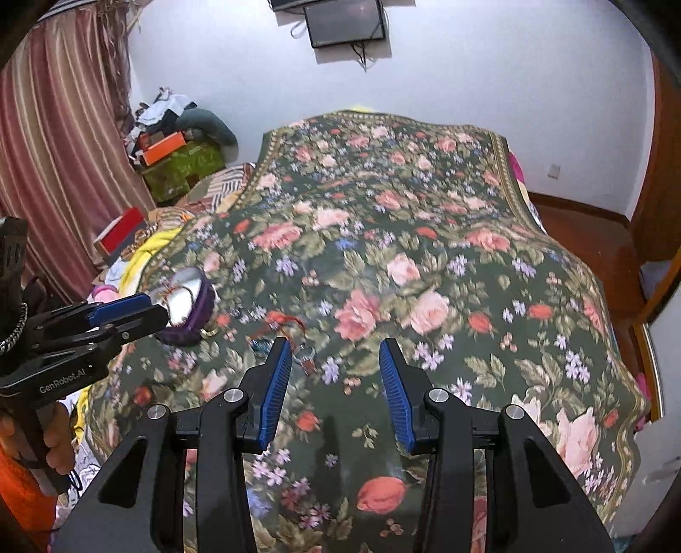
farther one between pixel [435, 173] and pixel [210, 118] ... Pixel [210, 118]
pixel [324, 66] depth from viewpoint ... 1094mm
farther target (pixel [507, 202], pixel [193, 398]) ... Pixel [507, 202]
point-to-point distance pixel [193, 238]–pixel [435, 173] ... 555mm
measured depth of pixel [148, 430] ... 52mm
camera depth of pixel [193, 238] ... 402mm
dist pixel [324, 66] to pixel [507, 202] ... 1248mm
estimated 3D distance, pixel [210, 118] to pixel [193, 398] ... 1711mm
